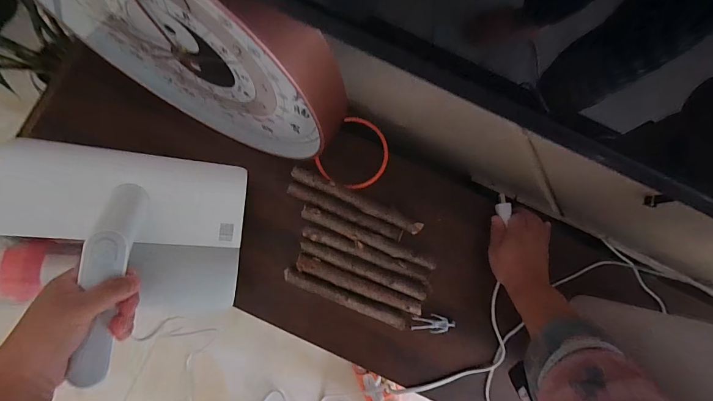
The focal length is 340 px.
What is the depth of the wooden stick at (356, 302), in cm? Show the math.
Endpoints: (283, 273), (411, 324)
Physical size ≈ 19.1 cm
Size in the image = √((411 - 283)² + (324 - 273)²) = 138 px
Distance from the camera = focal length · physical size / size in the image = 340 · 19.1 / 138 = 47.1 cm
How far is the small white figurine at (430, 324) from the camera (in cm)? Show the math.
Endpoints: (412, 319), (455, 326)
Physical size ≈ 6.2 cm
Size in the image = √((455 - 412)² + (326 - 319)²) = 44 px
Distance from the camera = focal length · physical size / size in the image = 340 · 6.2 / 44 = 47.9 cm
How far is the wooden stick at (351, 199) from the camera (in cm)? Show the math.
Endpoints: (290, 171), (421, 230)
Physical size ≈ 20.4 cm
Size in the image = √((421 - 290)² + (230 - 171)²) = 144 px
Distance from the camera = focal length · physical size / size in the image = 340 · 20.4 / 144 = 48.2 cm
